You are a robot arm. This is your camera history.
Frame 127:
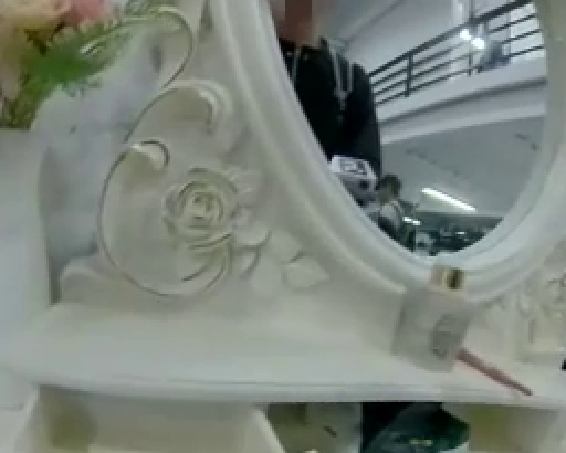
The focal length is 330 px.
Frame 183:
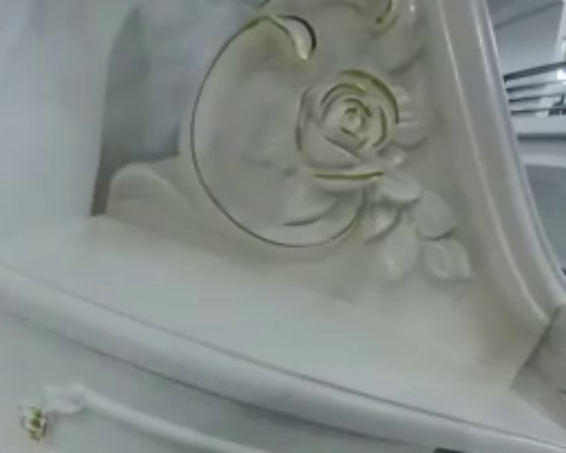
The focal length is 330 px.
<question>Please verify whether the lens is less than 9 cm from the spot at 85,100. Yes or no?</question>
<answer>no</answer>
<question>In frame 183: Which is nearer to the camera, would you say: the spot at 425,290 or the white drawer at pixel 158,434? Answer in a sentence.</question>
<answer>Comparing the spot at 425,290 with the white drawer at pixel 158,434, the nearer to the camera is the white drawer at pixel 158,434.</answer>
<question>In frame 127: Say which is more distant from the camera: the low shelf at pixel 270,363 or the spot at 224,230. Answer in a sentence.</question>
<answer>Out of the low shelf at pixel 270,363 and the spot at 224,230, the one further from the camera is the spot at 224,230.</answer>
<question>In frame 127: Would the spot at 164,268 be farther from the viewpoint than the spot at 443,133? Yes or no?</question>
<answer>no</answer>
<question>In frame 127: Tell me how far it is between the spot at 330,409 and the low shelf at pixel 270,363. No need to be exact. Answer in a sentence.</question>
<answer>The distance of the spot at 330,409 from the low shelf at pixel 270,363 is about 9 cm.</answer>
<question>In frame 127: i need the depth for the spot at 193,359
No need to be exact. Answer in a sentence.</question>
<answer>The camera sees the spot at 193,359 at a depth of 20 cm.</answer>
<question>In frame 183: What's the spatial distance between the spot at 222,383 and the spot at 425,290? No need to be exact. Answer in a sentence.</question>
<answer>As the crow flies, the spot at 222,383 to the spot at 425,290 is 20 cm.</answer>
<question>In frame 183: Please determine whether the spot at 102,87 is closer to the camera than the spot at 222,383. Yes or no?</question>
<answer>no</answer>
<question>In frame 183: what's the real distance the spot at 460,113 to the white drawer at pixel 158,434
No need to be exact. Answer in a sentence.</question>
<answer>The distance of the spot at 460,113 from the white drawer at pixel 158,434 is about 24 cm.</answer>
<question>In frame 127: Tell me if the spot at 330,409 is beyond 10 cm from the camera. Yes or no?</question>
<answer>yes</answer>
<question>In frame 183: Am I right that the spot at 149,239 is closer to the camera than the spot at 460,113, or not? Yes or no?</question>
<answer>yes</answer>
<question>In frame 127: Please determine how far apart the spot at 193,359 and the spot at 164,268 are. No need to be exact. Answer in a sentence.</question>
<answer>The 3D distance between the spot at 193,359 and the spot at 164,268 comes to 11 cm.</answer>
